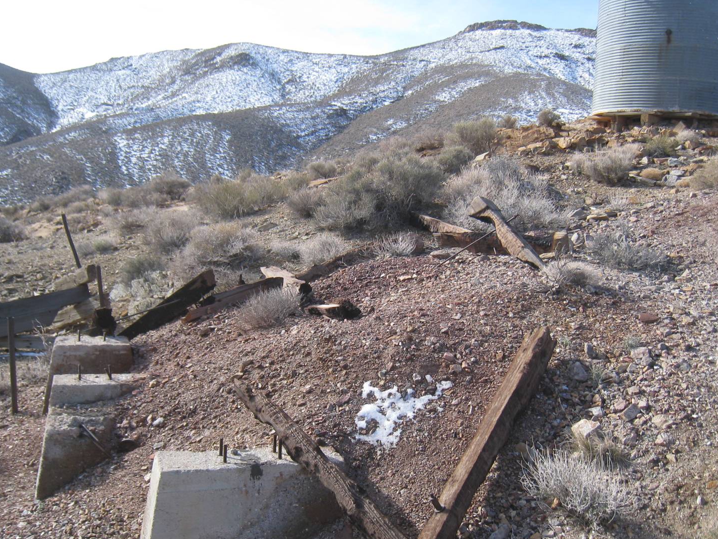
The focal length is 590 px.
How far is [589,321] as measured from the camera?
199 inches

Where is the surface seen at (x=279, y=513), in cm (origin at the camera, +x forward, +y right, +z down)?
(353, -47, 146)

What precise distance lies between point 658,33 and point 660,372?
950cm

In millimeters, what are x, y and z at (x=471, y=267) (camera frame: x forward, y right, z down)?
(6369, 1217, -22)

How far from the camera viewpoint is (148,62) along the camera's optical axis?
71.9 meters

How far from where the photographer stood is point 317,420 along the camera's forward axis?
422 centimetres

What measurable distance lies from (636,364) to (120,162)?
39.0 metres

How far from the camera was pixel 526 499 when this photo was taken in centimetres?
357

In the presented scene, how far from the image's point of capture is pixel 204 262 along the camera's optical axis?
360 inches

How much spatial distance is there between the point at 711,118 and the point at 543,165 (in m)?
4.03

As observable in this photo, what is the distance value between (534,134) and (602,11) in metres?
2.81

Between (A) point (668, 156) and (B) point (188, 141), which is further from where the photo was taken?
(B) point (188, 141)

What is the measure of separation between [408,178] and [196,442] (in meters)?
6.12

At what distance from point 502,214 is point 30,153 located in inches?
1611

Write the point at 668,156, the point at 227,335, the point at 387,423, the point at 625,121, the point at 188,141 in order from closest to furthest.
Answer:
the point at 387,423, the point at 227,335, the point at 668,156, the point at 625,121, the point at 188,141

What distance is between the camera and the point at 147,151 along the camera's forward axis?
39.9 metres

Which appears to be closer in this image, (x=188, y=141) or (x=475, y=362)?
(x=475, y=362)

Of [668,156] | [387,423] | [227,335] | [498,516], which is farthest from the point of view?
[668,156]

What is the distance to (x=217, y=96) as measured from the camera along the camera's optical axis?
57.0 meters

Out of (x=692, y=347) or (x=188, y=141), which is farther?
(x=188, y=141)

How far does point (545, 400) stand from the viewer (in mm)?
4235

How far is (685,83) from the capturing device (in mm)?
11390

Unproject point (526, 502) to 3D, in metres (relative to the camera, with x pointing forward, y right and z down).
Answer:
(3.54, 1.00, 1.40)
